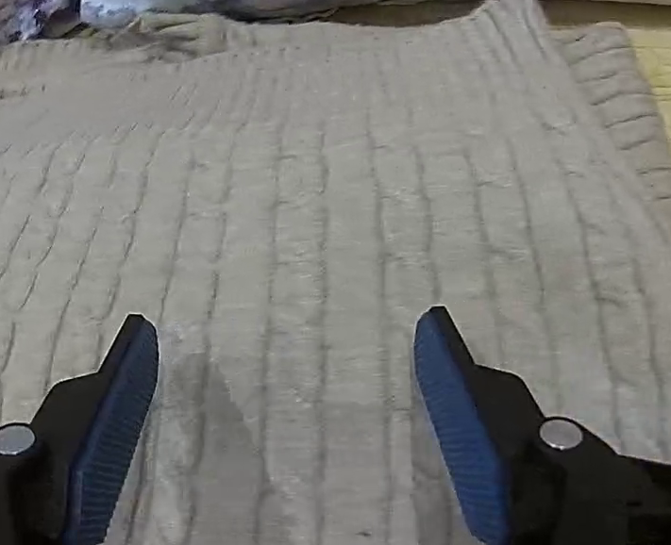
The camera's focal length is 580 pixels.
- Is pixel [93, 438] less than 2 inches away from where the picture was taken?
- Nope.
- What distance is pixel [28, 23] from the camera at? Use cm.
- Around 25.3 centimetres.
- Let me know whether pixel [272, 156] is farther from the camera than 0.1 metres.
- Yep.
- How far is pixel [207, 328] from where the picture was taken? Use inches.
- Around 5.5 inches.
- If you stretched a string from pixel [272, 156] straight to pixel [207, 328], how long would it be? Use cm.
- Around 6.0 centimetres.
